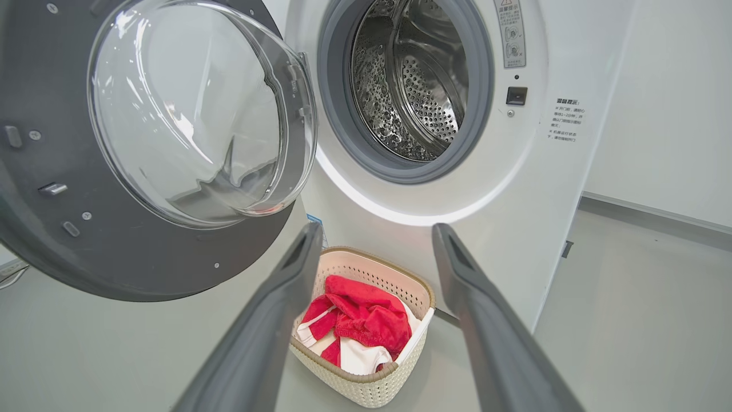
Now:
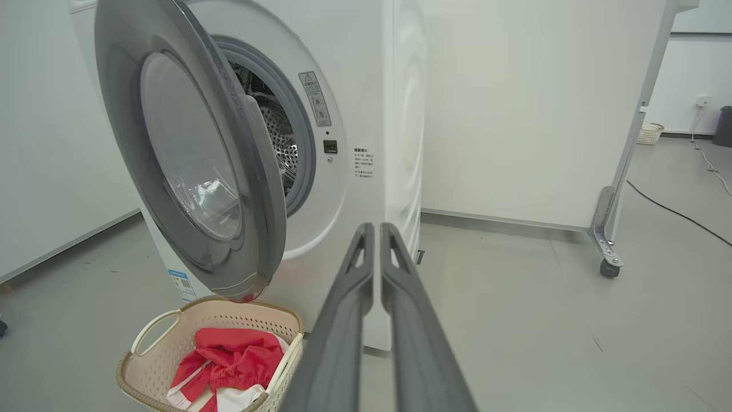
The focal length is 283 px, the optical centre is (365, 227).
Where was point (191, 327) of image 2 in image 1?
[323, 271]
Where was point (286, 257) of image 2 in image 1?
[423, 224]
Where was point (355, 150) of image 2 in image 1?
[559, 101]
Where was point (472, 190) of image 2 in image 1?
[662, 175]
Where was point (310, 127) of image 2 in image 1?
[492, 68]
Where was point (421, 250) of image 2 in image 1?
[569, 242]
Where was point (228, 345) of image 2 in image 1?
[355, 297]
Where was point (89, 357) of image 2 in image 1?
[239, 278]
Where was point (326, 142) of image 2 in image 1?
[511, 89]
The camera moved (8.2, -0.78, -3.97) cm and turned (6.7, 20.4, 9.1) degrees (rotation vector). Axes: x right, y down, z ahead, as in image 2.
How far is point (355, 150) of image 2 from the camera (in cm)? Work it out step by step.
In image 1: (559, 101)
Lens distortion: small
Corrected for the turn = (559, 101) rotated by (-6.7, -20.4, -9.1) degrees = (416, 137)
Disparity in x = 416 - 355 = 61 px
Pixels from centre = 416 - 365 = 51 px
Depth = (focal length * move right - pixels from centre * move ahead) / disparity = (283 * 8.2 - 51 * (-3.97)) / 61 = (2320.6 - (-202.47)) / 61 = 2523.07 / 61 = 41.4 cm
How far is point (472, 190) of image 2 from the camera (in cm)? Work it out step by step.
In image 1: (662, 175)
Lens distortion: too large to triangulate
Estimated depth: about 97.6 cm
